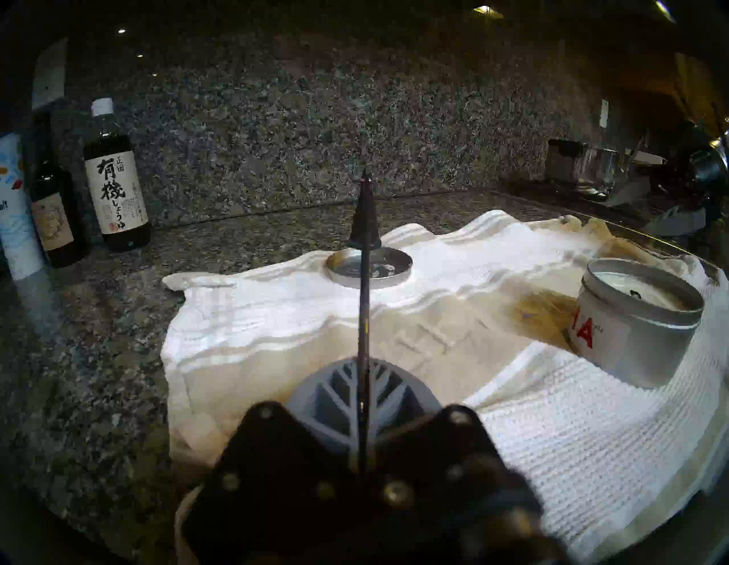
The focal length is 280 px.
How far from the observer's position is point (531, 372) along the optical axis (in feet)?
0.436

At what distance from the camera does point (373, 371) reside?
108 millimetres

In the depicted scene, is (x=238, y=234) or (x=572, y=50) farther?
(x=572, y=50)

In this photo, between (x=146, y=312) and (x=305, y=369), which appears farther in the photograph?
(x=146, y=312)

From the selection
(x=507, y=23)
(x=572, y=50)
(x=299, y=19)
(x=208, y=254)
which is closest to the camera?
(x=208, y=254)

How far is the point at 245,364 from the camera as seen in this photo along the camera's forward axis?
0.515 feet

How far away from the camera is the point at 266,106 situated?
41.9cm

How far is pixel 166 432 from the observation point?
116 millimetres

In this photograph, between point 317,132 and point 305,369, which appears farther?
point 317,132

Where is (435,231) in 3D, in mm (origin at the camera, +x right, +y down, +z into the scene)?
(104, -71, 393)

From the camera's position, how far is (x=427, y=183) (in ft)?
2.079

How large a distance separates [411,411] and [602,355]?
13.3 cm

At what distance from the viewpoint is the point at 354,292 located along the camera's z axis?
22.8cm

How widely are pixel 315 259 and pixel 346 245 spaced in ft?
0.222

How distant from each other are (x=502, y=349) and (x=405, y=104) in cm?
54.8

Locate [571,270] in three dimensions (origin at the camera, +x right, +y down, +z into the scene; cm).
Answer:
(21.9, -1.1, 26.9)

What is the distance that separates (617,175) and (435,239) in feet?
1.839

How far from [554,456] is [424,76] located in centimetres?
64.8

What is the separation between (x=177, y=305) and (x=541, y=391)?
26.2 centimetres

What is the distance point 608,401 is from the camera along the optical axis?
116 mm

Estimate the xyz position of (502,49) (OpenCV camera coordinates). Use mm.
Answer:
(342, -570, 571)

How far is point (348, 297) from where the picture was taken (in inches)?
8.72

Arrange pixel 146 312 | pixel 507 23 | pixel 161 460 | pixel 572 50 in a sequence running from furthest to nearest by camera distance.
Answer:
pixel 572 50 → pixel 507 23 → pixel 146 312 → pixel 161 460
